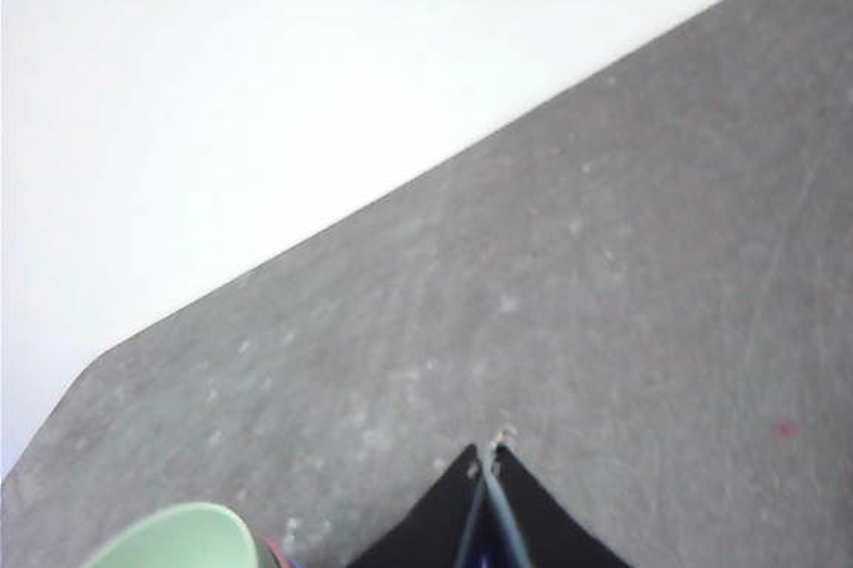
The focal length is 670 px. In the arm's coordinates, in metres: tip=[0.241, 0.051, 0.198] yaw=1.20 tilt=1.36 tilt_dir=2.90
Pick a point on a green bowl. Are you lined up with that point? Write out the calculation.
Green bowl: at (196, 545)
Spot straight below the gripper: below the image
Gap right in the image ≈ -0.215 m
Gap up in the image ≈ 0.117 m
Image right, in the arm's axes = (cos(yaw), sin(yaw)) = (cos(1.20), sin(1.20)) = (0.362, 0.932)
Image up, in the arm's axes = (-sin(yaw), cos(yaw)) = (-0.932, 0.362)
Move = gap right × image right + gap up × image up = -0.215 × (0.362, 0.932) + 0.117 × (-0.932, 0.362) = (-0.187, -0.158) m
Goal = tip + move = (0.241, 0.051) + (-0.187, -0.158) = (0.054, -0.107) m
Length of the move = √((-0.187)² + (-0.158)²) = 0.245 m
Lined up (within 0.02 m)? 0.245 ≥ 0.02, so no
